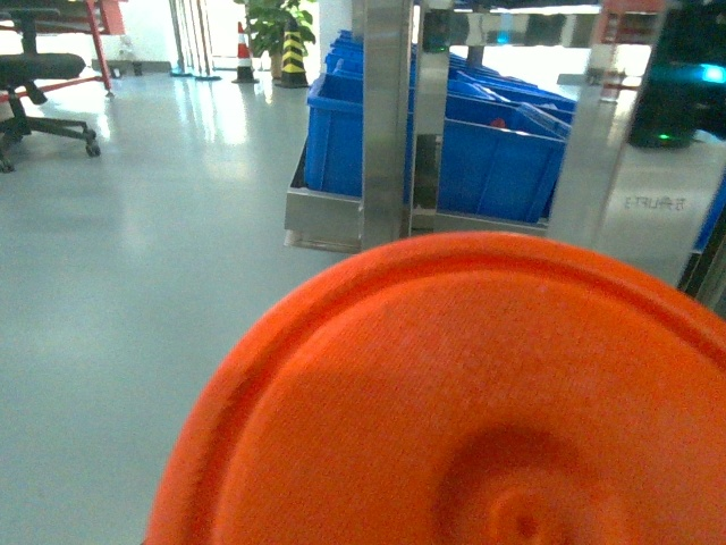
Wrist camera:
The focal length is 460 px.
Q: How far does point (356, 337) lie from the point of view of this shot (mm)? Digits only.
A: 85
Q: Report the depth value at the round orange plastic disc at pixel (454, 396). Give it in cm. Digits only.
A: 8.1
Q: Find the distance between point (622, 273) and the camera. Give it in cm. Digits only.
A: 9.1
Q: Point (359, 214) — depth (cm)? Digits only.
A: 79.9
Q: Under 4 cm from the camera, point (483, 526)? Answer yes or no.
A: no
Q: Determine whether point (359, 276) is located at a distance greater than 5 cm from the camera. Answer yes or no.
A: yes
